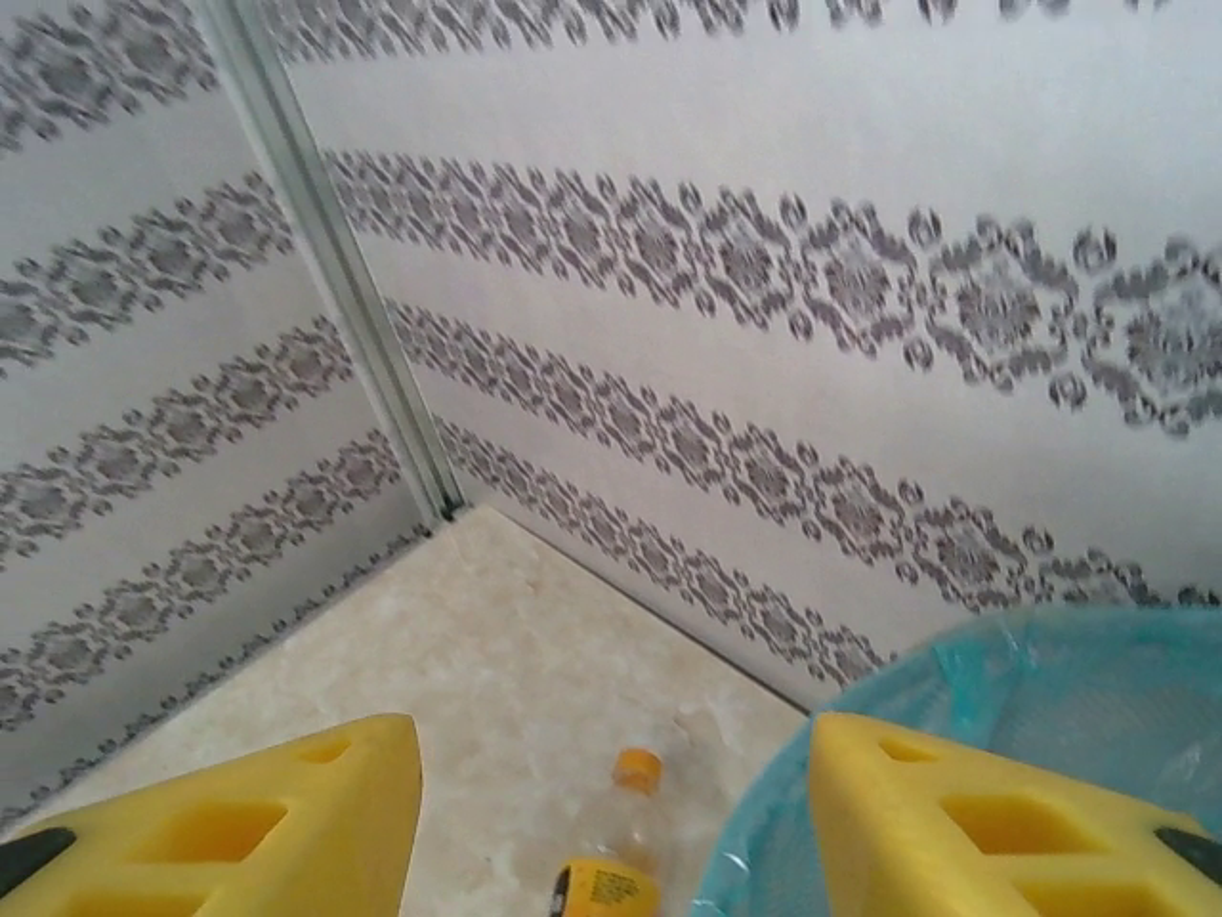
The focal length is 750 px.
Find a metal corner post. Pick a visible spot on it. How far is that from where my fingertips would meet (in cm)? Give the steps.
Where the fingertips would meet: at (616, 750), depth: about 9.3 cm
Metal corner post: at (335, 266), depth: about 68.0 cm
Ahead = object depth - fingertip depth = 68.0 - 9.3 = 58.7 cm
Right of the fingertips: about -25.2 cm
Down from the fingertips: about -21.7 cm
Distance = sqrt(ahead^2 + right^2 + down^2) = sqrt(58.7^2 + (-25.2)^2 + (-21.7)^2) = 67.5 cm
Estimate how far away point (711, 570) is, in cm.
54.5
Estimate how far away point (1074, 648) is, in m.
0.23
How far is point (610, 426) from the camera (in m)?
0.54
